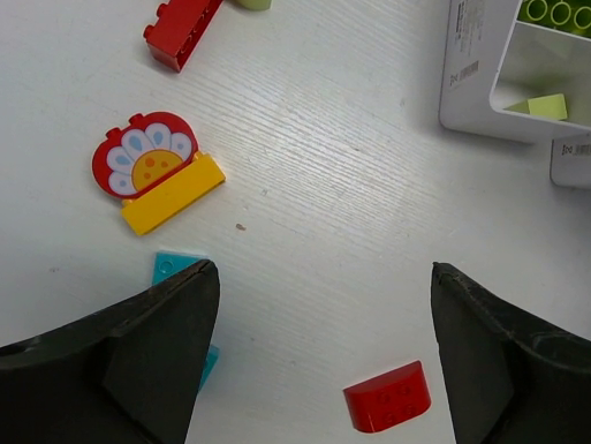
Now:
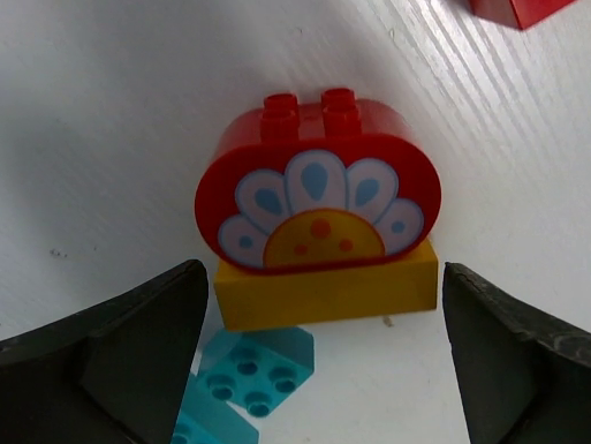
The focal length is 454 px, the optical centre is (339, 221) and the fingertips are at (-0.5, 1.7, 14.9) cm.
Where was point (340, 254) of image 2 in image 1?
[164, 170]
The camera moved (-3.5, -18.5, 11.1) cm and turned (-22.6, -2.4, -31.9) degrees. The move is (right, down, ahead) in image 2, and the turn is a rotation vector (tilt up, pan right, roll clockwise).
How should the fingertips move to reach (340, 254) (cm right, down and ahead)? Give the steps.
Same point in image 1: (164, 170)
Lens distortion: small
Corrected for the turn = (164, 170) rotated by (22.6, 2.4, 31.9) degrees = (272, -119)
Disparity in y = -119 − 254 = -373 px
Pixels from centre = -119 − 221 = -340 px
Depth = (focal length × move down − pixels from centre × move ahead) / disparity = (454 × (-18.5) − (-340) × 11.1) / (-373) = (-8399 − (-3774)) / (-373) = -4625 / (-373) = 12.4 cm
Right of the camera = (x − centre x) × depth / focal length = (340 − 339) × 12.4 / 454 = 0.0 cm
Down from the camera = (y − centre y) × depth / focal length = (254 − 221) × 12.4 / 454 = 0.9 cm
Offset = (right, down, depth) − fingertips = (0.0, 0.9, 12.4) − (-0.5, 1.7, 14.9) = (0.5, -0.8, -2.5) cm
Between the fingers? no
